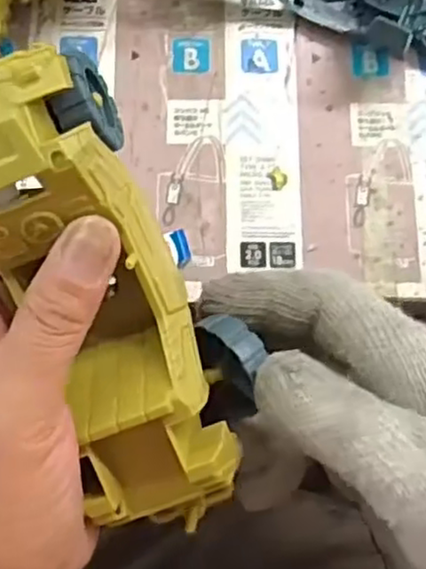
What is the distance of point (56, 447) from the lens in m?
0.22

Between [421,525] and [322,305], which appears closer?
[421,525]

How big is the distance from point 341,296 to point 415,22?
6.53 inches

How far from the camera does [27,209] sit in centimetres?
21.8

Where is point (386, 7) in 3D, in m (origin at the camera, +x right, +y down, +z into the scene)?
(0.092, -0.146, 0.350)

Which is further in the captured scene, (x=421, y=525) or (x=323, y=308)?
(x=323, y=308)

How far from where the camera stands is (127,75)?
350 millimetres

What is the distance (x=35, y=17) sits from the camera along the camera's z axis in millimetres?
350

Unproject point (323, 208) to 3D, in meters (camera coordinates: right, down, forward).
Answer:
(0.056, -0.039, 0.349)

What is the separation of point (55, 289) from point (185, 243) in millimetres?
134

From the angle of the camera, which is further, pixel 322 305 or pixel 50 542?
pixel 322 305

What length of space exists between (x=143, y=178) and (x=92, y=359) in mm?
117

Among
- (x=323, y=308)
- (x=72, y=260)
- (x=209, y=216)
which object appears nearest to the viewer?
(x=72, y=260)

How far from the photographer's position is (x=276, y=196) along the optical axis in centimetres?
34.8

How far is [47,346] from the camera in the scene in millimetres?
213

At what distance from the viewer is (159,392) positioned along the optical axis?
0.755 ft

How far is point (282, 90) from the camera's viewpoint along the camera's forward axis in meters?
0.35

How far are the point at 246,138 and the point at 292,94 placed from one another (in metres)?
0.04

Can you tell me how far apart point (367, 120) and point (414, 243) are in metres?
0.07

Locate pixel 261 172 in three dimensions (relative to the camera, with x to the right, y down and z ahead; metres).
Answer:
(0.025, -0.057, 0.349)

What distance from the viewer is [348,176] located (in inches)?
13.82

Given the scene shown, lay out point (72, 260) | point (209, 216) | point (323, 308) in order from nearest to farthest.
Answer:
point (72, 260)
point (323, 308)
point (209, 216)

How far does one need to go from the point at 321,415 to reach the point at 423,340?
0.05m
